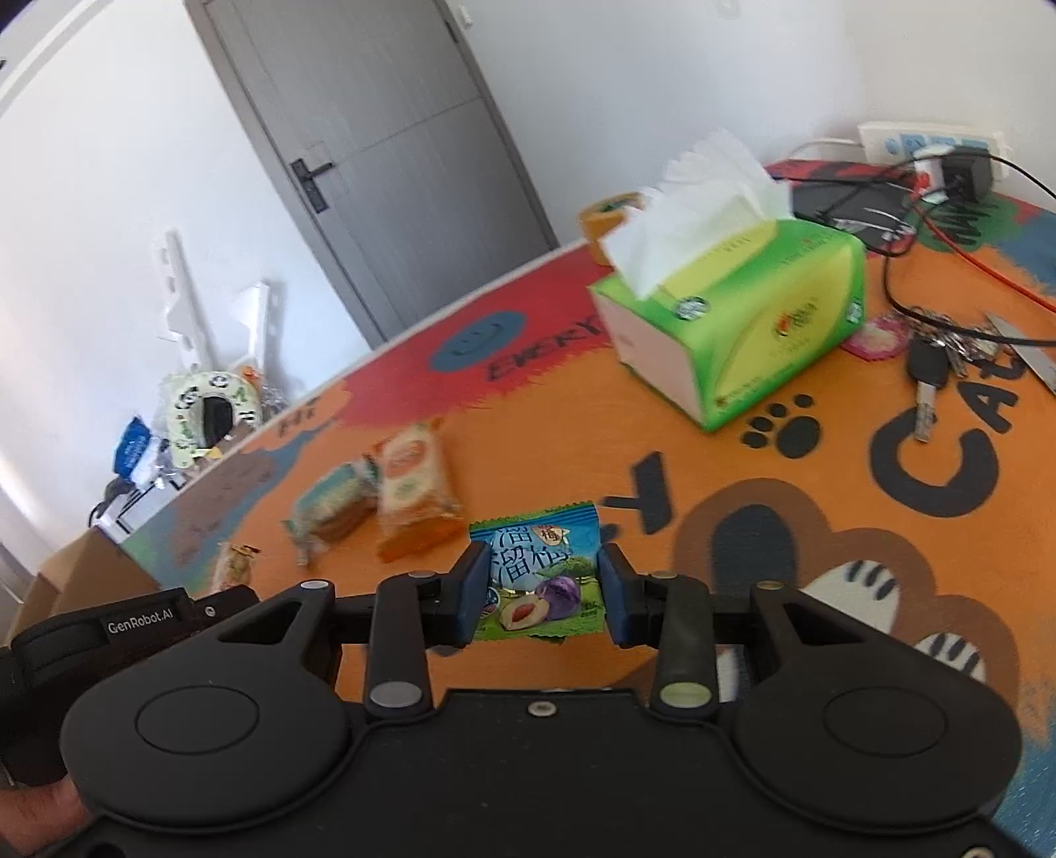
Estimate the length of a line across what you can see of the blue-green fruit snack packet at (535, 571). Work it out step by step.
True span ≈ 3.5 cm
Opposite edges: (533, 513), (539, 636)
Span in the image = √((539 − 533)² + (636 − 513)²) = 123 px
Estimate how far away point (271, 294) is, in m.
1.585
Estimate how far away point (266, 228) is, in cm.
146.6
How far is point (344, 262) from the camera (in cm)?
163.9
